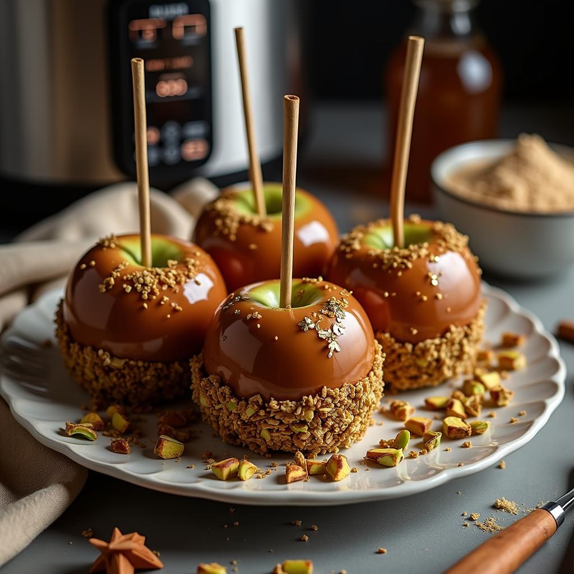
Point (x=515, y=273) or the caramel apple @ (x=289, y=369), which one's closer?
The caramel apple @ (x=289, y=369).
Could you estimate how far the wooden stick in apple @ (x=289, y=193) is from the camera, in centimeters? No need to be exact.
60 centimeters.
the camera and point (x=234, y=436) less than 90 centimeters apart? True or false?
True.
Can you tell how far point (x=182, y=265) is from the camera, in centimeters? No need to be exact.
66 centimeters.
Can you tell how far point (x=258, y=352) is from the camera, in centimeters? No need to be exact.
60 centimeters.
